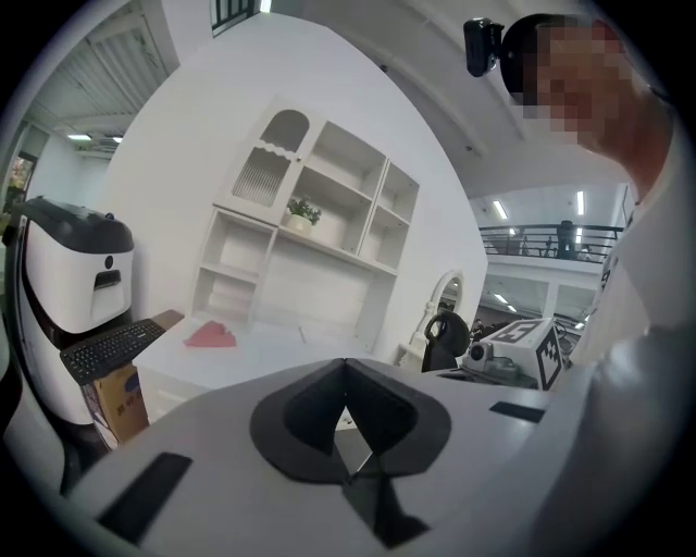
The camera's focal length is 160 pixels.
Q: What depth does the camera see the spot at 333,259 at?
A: The spot at 333,259 appears at a camera distance of 1.013 m.
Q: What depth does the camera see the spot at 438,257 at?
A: The spot at 438,257 appears at a camera distance of 1.409 m.
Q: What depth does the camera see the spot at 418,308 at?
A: The spot at 418,308 appears at a camera distance of 1.366 m.
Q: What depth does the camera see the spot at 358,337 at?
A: The spot at 358,337 appears at a camera distance of 1.089 m.
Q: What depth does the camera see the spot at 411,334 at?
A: The spot at 411,334 appears at a camera distance of 1.384 m.
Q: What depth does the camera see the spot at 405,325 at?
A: The spot at 405,325 appears at a camera distance of 1.322 m.
